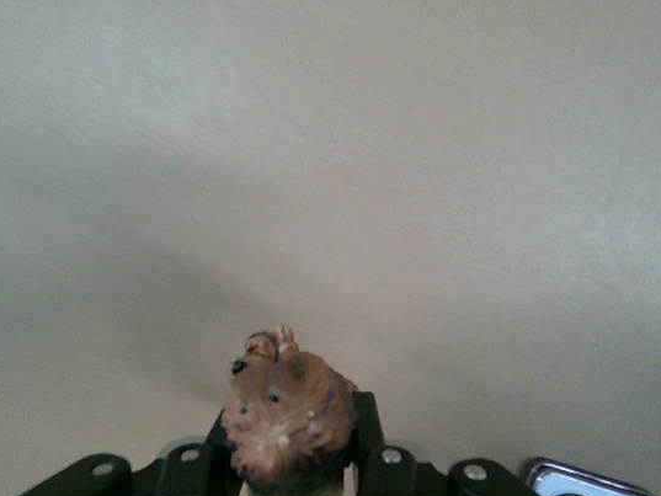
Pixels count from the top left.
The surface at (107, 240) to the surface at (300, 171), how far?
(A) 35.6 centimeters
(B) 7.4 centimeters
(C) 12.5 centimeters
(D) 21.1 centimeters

(C) 12.5 centimeters

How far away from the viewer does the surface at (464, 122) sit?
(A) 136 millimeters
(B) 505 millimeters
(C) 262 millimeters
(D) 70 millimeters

(C) 262 millimeters

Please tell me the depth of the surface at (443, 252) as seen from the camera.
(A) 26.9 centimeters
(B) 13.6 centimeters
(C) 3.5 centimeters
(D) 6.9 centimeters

(A) 26.9 centimeters

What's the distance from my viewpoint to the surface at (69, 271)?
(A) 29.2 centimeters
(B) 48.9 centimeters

(A) 29.2 centimeters

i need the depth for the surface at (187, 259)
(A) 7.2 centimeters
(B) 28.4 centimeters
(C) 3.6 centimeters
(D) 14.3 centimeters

(B) 28.4 centimeters

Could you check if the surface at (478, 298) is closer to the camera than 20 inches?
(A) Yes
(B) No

(A) Yes

